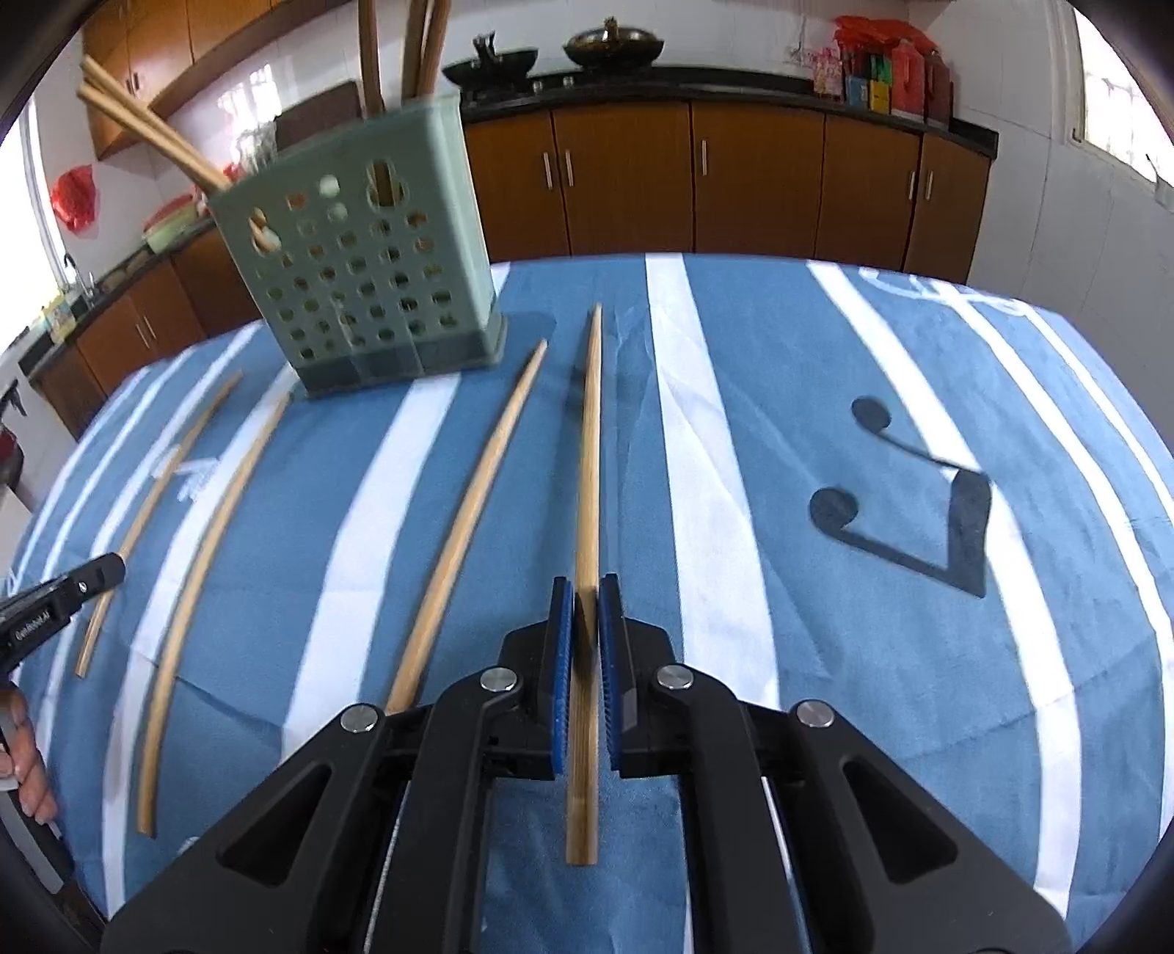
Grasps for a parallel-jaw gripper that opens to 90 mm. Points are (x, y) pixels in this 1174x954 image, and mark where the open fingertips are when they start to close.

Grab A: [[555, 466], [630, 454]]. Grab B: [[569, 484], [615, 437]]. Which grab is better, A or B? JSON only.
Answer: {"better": "A", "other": "slips"}

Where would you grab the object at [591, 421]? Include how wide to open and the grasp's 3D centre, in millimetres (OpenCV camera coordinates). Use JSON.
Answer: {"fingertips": [[555, 414], [629, 409]], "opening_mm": 33, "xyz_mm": [2, -29, 202]}

